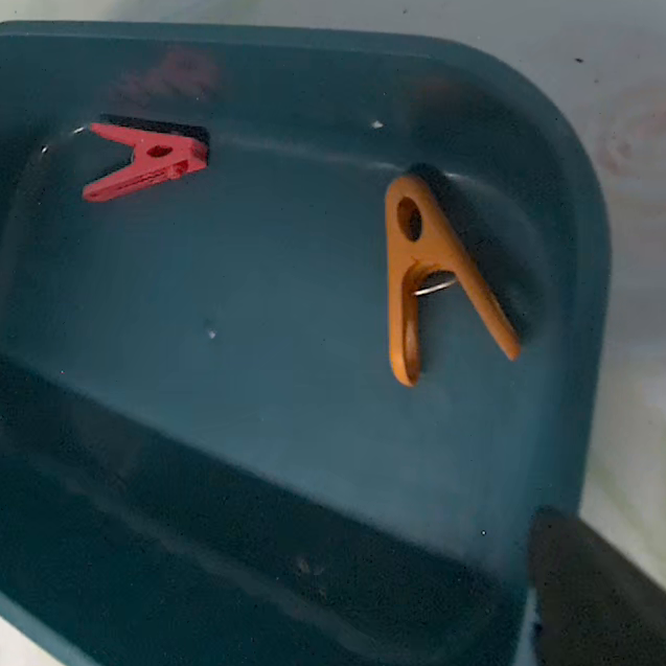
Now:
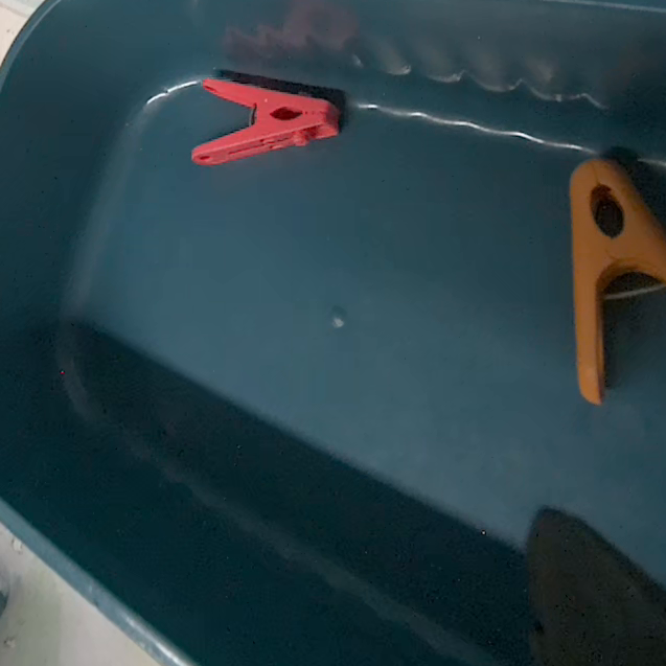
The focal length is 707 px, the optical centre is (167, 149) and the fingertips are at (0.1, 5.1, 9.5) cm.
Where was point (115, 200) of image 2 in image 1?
[19, 240]
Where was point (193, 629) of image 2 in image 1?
[93, 629]
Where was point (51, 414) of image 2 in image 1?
out of view
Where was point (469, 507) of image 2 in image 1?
[320, 488]
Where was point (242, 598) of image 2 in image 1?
[122, 589]
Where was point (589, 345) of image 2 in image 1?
[399, 336]
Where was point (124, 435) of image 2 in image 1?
[32, 457]
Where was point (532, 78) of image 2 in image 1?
[351, 111]
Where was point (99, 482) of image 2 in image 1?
[4, 500]
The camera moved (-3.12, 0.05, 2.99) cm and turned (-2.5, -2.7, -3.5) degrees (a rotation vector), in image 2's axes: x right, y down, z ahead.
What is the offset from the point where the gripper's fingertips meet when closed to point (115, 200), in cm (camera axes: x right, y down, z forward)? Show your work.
Same point in image 1: (19, 240)
Lens distortion: small
Without the rotation = (19, 240) rotated by (2.5, 2.7, 3.5) degrees = (50, 200)
Parallax in x = 50 - 115 = -65 px
Pixels from centre = 50 - 167 = -117 px
Depth = (focal length * move right - pixels from centre * move ahead) / parallax = (707 * (-3.12) - (-117) * 2.99) / (-65) = (-2205.84 - (-349.83)) / (-65) = -1856.01 / (-65) = 28.6 cm
Right of the camera ~ -2.1 cm
Down from the camera ~ 1.9 cm
Offset = (right, down, depth) - fingertips = (-2.1, 1.9, 28.6) - (0.1, 5.1, 9.5) = (-2.2, -3.2, 19.1) cm
Between the fingers? no
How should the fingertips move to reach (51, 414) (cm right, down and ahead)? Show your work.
Same point in image 1: out of view, so can't triangulate
Estimated depth ~ 26.0 cm
Right of the camera ~ -4.3 cm
Down from the camera ~ 9.1 cm
Offset = (right, down, depth) - fingertips = (-4.3, 9.1, 26.0) - (0.1, 5.1, 9.5) = (-4.4, 4.0, 16.5) cm
Between the fingers? no
